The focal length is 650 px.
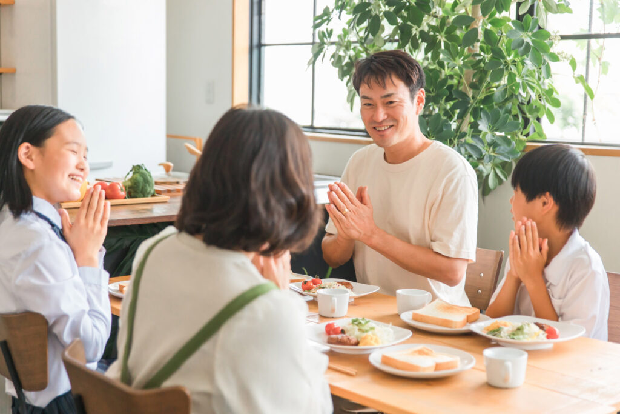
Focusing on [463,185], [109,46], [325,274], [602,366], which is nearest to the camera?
[602,366]

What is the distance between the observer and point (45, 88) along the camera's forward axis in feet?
13.8

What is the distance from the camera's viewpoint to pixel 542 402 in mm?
1117

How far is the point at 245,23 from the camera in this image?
500cm

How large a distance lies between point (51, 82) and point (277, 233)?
12.1 ft

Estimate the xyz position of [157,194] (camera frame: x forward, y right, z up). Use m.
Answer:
(2.96, -0.70, 0.06)

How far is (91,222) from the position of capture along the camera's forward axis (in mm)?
1566

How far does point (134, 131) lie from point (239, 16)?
1.23 m

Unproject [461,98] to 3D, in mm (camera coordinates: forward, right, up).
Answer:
(3100, 727, 519)

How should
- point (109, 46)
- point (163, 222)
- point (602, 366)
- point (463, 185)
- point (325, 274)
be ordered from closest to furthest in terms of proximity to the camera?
point (602, 366) → point (463, 185) → point (163, 222) → point (325, 274) → point (109, 46)

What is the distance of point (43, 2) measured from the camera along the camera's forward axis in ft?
13.4

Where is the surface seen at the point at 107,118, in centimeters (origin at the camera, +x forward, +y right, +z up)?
(437, -137, 60)

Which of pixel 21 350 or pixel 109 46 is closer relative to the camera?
pixel 21 350

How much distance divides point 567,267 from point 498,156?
1.49 m

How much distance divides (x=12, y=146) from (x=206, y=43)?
386cm

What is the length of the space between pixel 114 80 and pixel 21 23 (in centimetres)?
73

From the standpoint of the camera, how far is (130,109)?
14.7 ft

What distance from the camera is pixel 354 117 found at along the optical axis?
176 inches

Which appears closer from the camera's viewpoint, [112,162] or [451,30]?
[451,30]

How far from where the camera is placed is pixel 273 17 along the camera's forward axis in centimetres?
501

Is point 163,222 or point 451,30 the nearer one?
point 163,222

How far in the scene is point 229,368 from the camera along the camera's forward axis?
848mm

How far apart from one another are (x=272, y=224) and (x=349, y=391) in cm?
41
